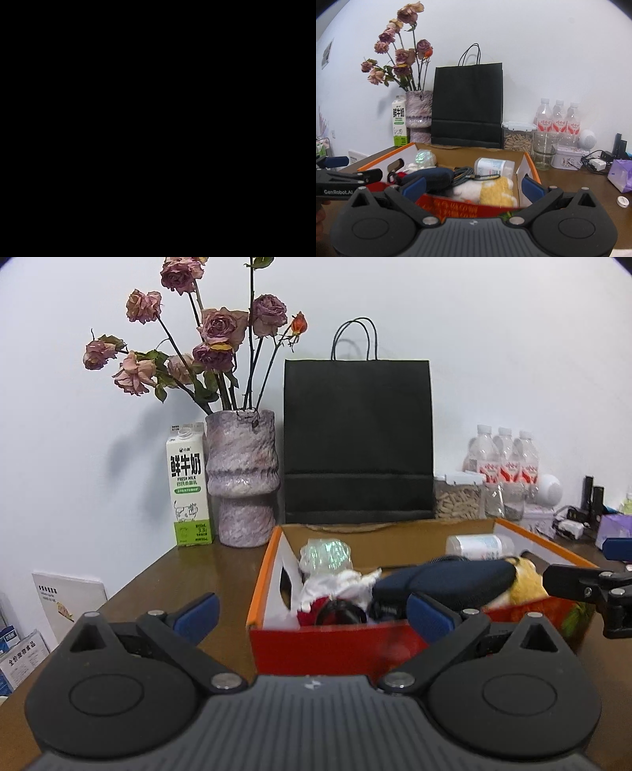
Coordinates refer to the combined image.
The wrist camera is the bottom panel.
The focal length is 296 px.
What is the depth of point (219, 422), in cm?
46.1
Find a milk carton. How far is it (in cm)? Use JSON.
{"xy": [188, 490], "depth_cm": 51.9}
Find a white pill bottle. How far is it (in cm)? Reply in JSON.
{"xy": [479, 546], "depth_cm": 31.0}
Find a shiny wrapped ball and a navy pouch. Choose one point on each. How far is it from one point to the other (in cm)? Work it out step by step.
Shiny wrapped ball: pixel (325, 554), depth ≈ 34.0 cm
Navy pouch: pixel (446, 582), depth ≈ 18.9 cm
Offset in the image plane ≈ 7.9 cm
Depth offset = 34.0 - 18.9 = 15.1 cm
Total distance = sqrt(offset in the image plane^2 + depth offset^2) = sqrt(7.9^2 + 15.1^2) = 17.0 cm
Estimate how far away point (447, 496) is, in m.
0.493
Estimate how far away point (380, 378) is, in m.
0.451
